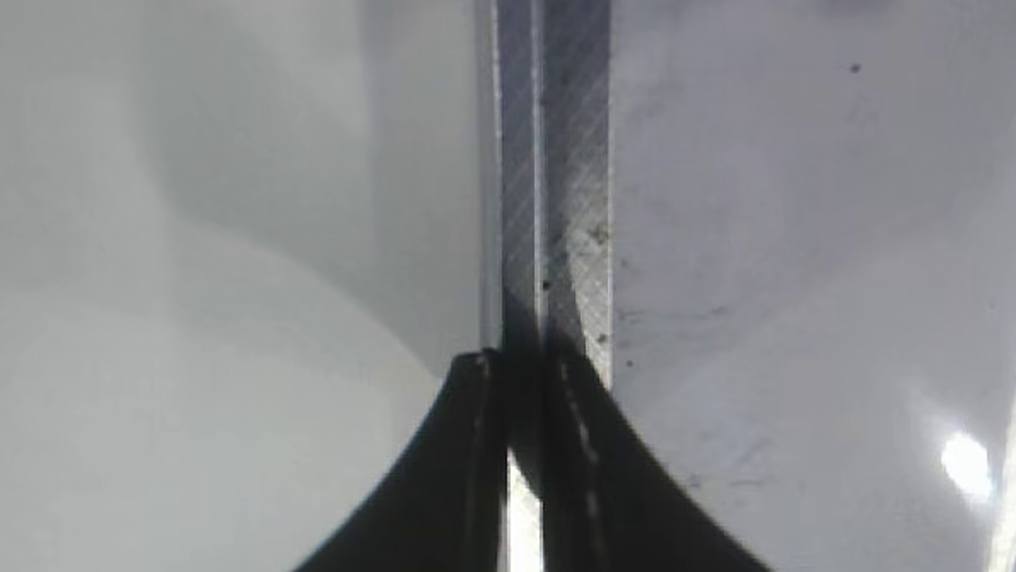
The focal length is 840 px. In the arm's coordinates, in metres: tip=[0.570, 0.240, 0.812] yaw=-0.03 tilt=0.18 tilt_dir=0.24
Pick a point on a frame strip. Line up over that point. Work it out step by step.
Frame strip: at (525, 364)
Going straight down, the gripper lands at: (509, 387)
Offset right in the image: about 0.001 m
Offset up in the image: about 0.008 m
Image right, in the arm's axes = (cos(yaw), sin(yaw)) = (cos(-0.03), sin(-0.03)) = (1.000, -0.030)
Image up, in the arm's axes = (-sin(yaw), cos(yaw)) = (0.030, 1.000)
Move = offset right * image right + offset up * image up = 0.001 * (1.000, -0.030) + 0.008 * (0.030, 1.000) = (0.001, 0.008) m
Goal = tip + move = (0.570, 0.240) + (0.001, 0.008) = (0.571, 0.248) m
Distance to move = sqrt(0.001^2 + 0.008^2) = 0.008 m
Lined up before the move (within 0.02 m)? 0.008 < 0.02, so yes
